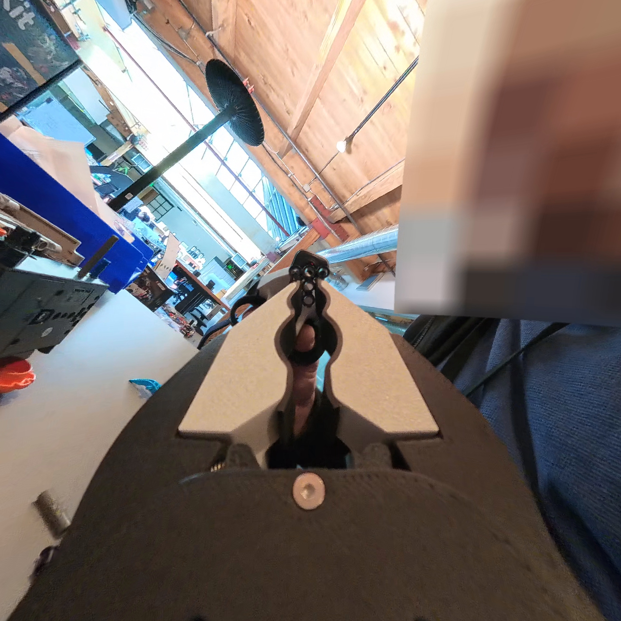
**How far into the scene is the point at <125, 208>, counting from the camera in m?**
4.76m.

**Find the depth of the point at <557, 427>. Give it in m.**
0.17m.

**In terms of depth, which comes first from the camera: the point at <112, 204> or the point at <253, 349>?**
The point at <253, 349>.

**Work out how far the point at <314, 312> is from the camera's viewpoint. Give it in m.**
0.22m.

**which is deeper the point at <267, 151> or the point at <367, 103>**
The point at <267, 151>.

